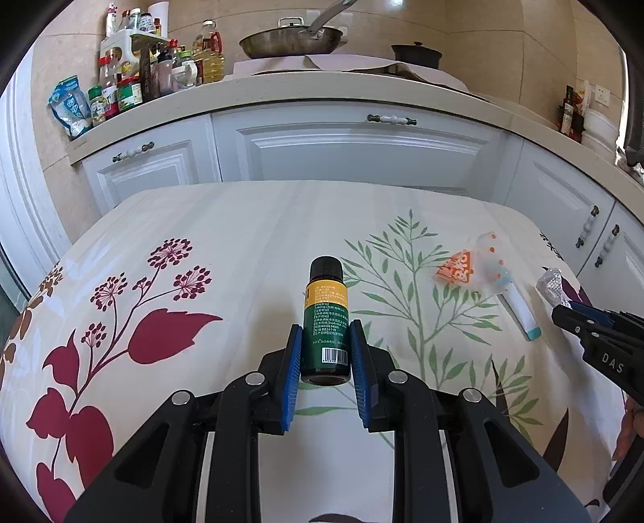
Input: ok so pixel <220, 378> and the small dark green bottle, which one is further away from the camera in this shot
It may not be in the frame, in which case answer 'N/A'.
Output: pixel <220, 378>
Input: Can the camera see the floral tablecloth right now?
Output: Yes
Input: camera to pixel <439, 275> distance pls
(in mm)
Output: 204
